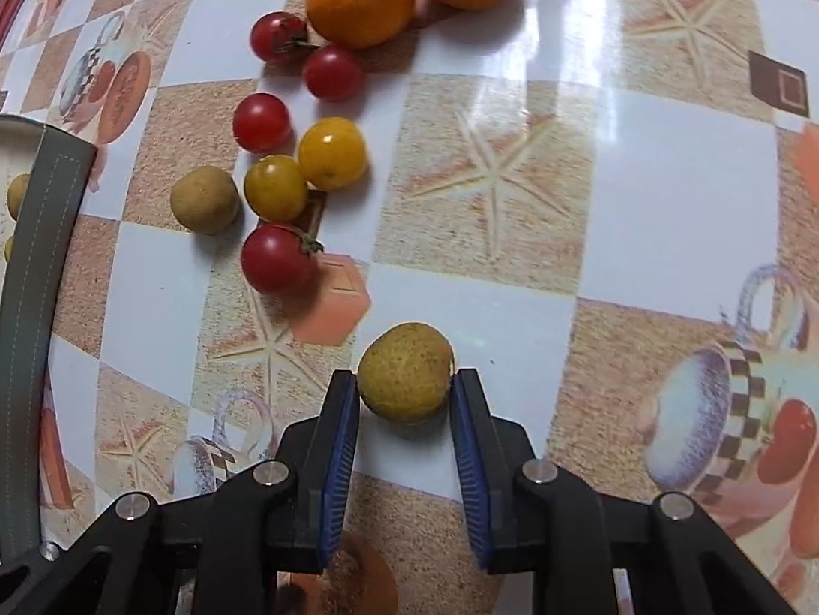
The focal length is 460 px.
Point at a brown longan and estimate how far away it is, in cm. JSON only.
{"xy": [405, 372], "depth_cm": 11.2}
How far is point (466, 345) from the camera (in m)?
0.13
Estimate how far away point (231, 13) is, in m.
0.18
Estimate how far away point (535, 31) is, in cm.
13.5
